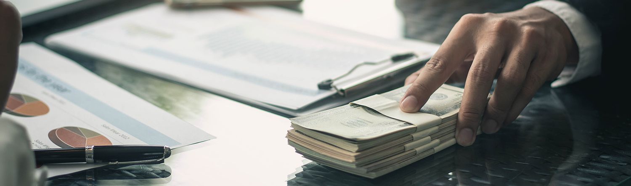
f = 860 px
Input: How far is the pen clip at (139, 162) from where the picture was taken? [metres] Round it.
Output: 0.59
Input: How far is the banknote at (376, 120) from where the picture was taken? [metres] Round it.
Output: 0.59
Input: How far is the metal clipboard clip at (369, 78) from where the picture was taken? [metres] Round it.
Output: 0.73
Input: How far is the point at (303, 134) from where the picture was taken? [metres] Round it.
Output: 0.58
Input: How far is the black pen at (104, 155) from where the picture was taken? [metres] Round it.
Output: 0.58
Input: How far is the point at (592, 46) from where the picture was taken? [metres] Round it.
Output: 0.76
